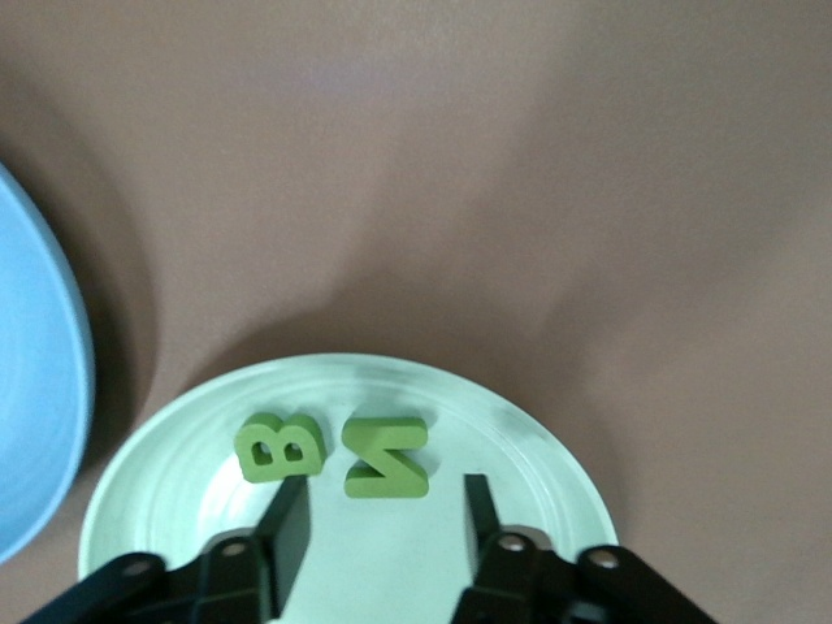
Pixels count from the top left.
[request] If the left half of the photo were blacked out, could you still see the part of the blue plate at (x=47, y=376)?
[A] yes
[B] no
[reply] [B]
[request] Which side of the blue plate at (x=47, y=376) do I nudge, left or right, so it ends up farther from the middle of the image?
[A] right
[B] left
[reply] [A]
